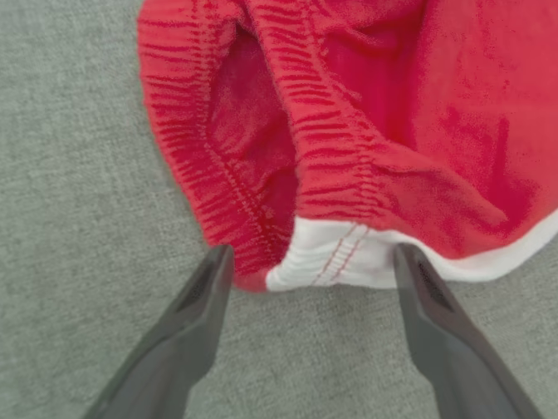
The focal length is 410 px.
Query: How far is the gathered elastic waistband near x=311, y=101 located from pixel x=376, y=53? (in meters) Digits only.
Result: 0.035
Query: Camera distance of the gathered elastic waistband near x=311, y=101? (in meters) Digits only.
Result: 0.090
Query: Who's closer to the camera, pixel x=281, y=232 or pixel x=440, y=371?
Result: pixel x=440, y=371
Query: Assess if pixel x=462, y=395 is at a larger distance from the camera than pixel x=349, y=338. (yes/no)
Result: no
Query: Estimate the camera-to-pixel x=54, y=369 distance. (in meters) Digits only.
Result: 0.097
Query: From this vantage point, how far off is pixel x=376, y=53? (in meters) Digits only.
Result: 0.111
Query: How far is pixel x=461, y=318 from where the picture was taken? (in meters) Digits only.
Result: 0.074
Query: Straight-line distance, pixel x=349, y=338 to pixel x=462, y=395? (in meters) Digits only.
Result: 0.050
